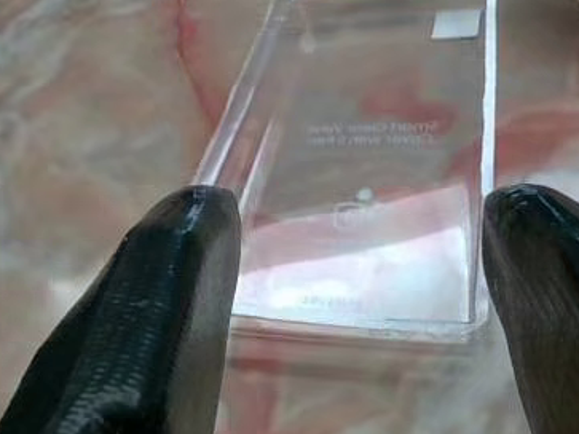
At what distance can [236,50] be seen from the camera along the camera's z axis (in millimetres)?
314

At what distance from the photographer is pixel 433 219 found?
0.698 feet

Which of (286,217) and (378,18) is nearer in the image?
(286,217)

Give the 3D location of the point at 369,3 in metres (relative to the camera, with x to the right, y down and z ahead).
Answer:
(0.038, -0.101, 0.299)

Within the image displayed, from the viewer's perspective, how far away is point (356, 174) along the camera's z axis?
23.5 centimetres

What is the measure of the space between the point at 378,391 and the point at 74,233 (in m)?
0.138

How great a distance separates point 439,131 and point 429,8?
0.083 m

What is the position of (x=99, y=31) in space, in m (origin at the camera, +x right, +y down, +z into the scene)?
(-0.109, -0.106, 0.365)

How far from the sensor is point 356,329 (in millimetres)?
195

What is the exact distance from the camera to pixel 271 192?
0.241m

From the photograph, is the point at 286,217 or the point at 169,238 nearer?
the point at 169,238

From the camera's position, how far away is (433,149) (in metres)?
0.234

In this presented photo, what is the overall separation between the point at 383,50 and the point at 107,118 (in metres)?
0.132

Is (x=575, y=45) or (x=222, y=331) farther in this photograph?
(x=575, y=45)

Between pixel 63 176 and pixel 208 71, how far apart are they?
0.272 ft

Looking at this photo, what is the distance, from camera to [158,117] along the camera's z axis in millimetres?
293

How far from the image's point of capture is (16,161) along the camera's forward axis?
300 millimetres
